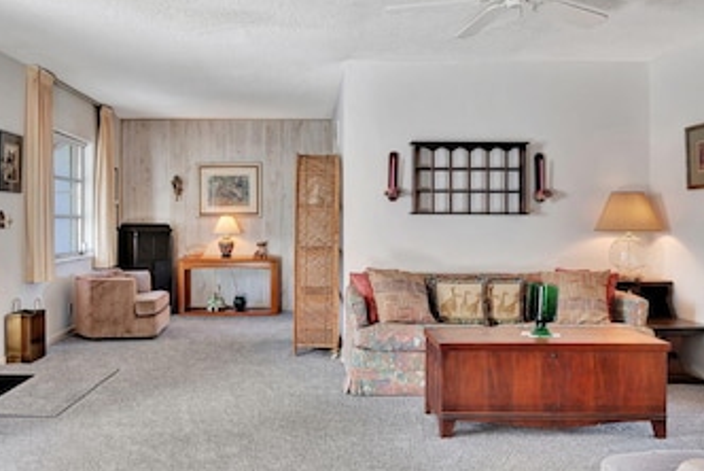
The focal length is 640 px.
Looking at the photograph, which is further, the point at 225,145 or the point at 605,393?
the point at 225,145

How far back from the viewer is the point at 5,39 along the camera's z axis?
15.5 ft

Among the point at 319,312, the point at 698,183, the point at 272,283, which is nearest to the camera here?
the point at 698,183

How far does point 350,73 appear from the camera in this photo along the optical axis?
5.51 meters

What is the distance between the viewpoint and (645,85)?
5.69 m

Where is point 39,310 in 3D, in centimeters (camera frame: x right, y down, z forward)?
(-277, 67, 543)

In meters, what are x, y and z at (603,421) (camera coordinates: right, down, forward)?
(1.40, 1.04, 3.70)

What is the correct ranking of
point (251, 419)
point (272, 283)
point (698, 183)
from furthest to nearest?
point (272, 283)
point (698, 183)
point (251, 419)

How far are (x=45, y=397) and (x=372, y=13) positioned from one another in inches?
134

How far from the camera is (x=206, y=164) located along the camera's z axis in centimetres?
846

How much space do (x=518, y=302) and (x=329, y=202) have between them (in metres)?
1.94

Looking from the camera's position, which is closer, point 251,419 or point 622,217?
point 251,419

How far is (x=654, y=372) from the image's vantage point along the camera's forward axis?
3.73 m

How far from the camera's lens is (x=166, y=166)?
844 cm

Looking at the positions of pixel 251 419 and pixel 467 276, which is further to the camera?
pixel 467 276

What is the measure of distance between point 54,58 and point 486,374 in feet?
14.4

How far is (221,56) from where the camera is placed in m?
5.25

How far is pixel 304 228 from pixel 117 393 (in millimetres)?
2302

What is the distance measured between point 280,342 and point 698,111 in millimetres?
4140

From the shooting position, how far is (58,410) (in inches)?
156

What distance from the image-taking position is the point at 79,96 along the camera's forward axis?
272 inches

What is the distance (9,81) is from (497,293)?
445cm

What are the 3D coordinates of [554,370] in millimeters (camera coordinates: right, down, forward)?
(1132, 762, 3706)
